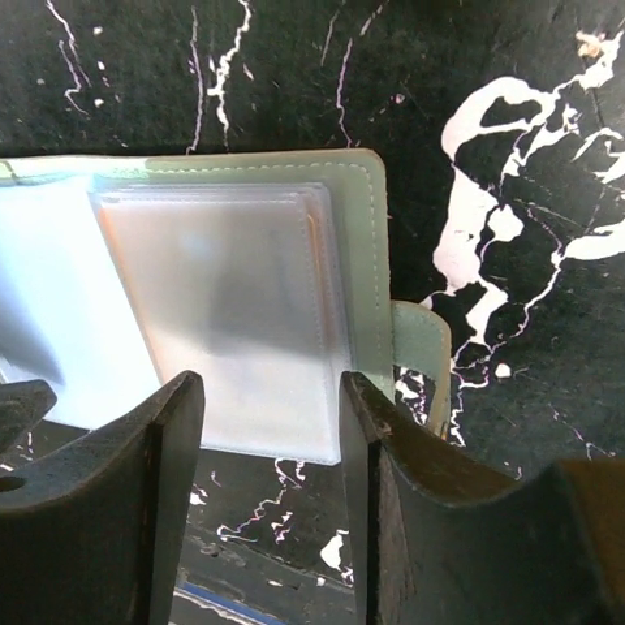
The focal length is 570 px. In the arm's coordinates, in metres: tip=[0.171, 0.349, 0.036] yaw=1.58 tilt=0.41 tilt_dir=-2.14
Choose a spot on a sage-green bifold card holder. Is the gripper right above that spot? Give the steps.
Sage-green bifold card holder: pixel (132, 270)
Where the gripper would land: (285, 351)
Error right in the picture ≈ -0.045 m
Error up in the picture ≈ 0.018 m
Picture right, in the arm's axes = (cos(yaw), sin(yaw)) = (cos(1.58), sin(1.58)) = (-0.009, 1.000)
Picture up, in the arm's axes = (-sin(yaw), cos(yaw)) = (-1.000, -0.009)
Move = error right × picture right + error up × picture up = -0.045 × (-0.009, 1.000) + 0.018 × (-1.000, -0.009) = (-0.018, -0.045) m
New position = tip + move = (0.171, 0.349) + (-0.018, -0.045) = (0.153, 0.304) m
Distance to move = √((-0.018)² + (-0.045)²) = 0.048 m
Lined up (within 0.02 m)? 0.048 ≥ 0.02, so no
